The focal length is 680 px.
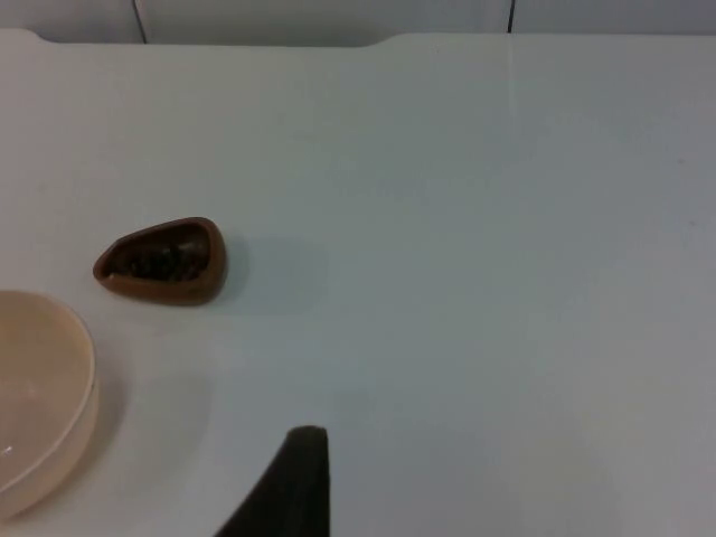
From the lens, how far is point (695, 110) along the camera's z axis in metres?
0.623

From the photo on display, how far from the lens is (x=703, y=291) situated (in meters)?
0.488

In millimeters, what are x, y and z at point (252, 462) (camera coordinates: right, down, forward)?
(-64, 106, 416)

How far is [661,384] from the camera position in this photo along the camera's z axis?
440 millimetres

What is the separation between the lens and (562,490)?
0.397 m

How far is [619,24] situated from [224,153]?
16.89 inches

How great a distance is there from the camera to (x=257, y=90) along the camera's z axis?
2.208ft

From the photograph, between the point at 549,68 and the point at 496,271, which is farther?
the point at 549,68

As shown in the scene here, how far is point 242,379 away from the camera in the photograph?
455 mm

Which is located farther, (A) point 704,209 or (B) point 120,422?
(A) point 704,209

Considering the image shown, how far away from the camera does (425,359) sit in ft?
1.507

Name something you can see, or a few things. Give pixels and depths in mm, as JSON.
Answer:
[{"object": "cup", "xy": [169, 290], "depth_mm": 486}, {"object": "bowl", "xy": [39, 392], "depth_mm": 453}]

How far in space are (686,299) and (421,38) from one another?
1.298 ft

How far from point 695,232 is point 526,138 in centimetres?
16.3

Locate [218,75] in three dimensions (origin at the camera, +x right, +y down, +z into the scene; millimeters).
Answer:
(-139, -215, 692)

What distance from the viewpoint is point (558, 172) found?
57.6 cm

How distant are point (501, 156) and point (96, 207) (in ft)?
1.135
